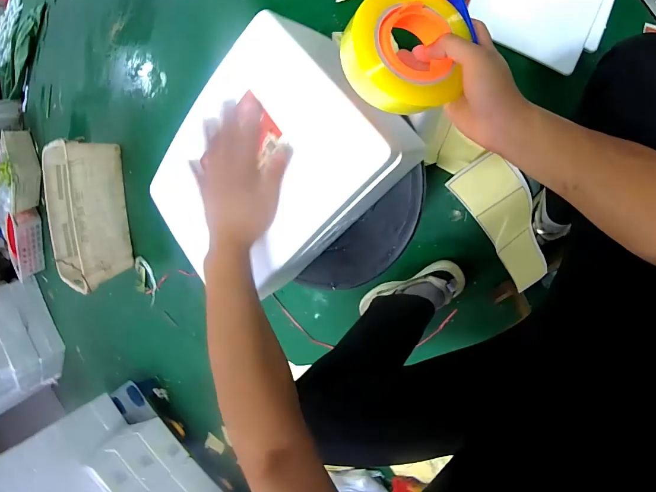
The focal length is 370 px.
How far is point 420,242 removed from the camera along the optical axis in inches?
33.10

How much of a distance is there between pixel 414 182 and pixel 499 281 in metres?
0.386

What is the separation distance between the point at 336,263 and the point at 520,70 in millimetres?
532

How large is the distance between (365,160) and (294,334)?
0.861 m

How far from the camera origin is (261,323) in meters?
0.386

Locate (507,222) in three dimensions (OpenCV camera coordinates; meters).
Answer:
(0.375, -0.045, 0.702)

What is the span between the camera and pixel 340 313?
1.019 meters

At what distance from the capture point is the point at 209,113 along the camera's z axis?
0.441 m

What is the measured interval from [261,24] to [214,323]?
345 mm

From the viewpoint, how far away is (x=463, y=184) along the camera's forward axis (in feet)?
2.421

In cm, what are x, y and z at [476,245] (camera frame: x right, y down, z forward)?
(33.0, 0.3, 77.4)

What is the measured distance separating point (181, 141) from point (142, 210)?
1.049m

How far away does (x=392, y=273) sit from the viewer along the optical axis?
2.988 ft

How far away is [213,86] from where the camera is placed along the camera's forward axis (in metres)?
0.436

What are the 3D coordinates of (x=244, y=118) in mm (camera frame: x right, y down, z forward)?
(-103, -145, 406)

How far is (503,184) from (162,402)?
221.1cm

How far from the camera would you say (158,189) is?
53.1 cm

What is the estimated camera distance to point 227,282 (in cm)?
37.5
